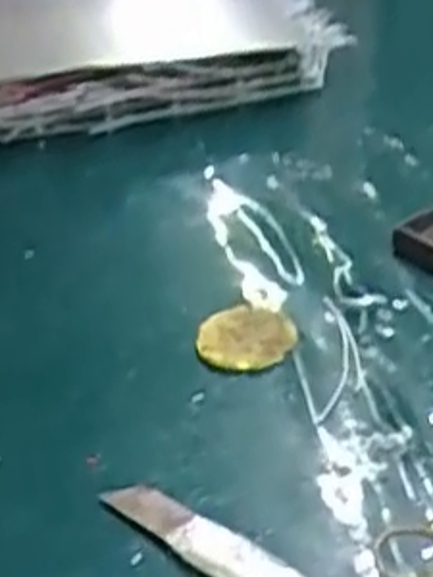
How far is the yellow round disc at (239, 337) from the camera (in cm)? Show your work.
Edges: (194, 339), (298, 339)
Actual span ≈ 4.8 cm
Span in pixels = 298 − 194 = 104 px
Focal length ≈ 1150 px
Distance from the camera = focal length × actual span ÷ span in pixels = 1150 × 4.8 ÷ 104 = 53.1 cm
